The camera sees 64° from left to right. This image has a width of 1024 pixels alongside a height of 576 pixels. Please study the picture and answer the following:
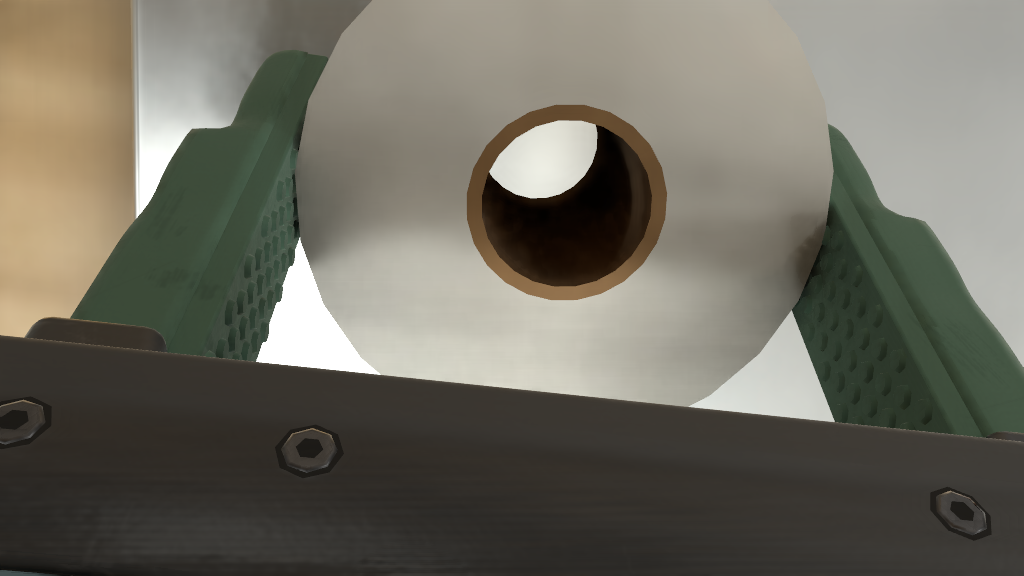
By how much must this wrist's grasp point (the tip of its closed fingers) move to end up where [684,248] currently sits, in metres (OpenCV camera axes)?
(0.019, 0.022, -0.024)

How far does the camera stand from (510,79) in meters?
0.12

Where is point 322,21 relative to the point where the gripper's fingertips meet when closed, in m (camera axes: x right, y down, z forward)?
(-0.059, -0.045, 0.075)

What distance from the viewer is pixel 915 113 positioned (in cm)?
24.1

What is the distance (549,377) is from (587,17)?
55mm

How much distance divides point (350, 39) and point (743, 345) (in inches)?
2.98

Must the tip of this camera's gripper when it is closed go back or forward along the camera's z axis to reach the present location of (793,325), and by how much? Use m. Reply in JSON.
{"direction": "forward", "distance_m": 0.112}

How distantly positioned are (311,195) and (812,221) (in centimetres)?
7.5

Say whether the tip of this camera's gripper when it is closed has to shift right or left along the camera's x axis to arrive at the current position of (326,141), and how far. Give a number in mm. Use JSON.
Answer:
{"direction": "left", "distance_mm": 34}

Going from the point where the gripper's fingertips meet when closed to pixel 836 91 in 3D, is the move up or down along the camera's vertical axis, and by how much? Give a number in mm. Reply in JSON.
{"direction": "up", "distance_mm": 29}

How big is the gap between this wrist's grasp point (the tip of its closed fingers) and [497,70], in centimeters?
3.6

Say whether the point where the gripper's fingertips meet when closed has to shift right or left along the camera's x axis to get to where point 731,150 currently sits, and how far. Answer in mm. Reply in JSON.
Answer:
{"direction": "right", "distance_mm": 25}

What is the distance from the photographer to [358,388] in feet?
0.22

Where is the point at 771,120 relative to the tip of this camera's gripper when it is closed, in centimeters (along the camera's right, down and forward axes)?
(3.0, 0.3, -3.0)

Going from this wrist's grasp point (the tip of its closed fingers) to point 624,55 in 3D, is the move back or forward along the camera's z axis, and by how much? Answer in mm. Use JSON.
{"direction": "back", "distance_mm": 34}

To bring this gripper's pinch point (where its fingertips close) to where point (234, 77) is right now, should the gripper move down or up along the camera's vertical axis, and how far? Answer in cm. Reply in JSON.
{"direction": "up", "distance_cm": 3.1}

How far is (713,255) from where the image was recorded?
12.6 centimetres

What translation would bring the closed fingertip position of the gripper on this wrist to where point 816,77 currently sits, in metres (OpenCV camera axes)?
(0.080, -0.033, 0.086)

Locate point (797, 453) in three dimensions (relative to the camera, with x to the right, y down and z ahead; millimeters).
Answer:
(23, 13, 67)

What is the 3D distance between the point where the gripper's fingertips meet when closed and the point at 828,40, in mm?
124
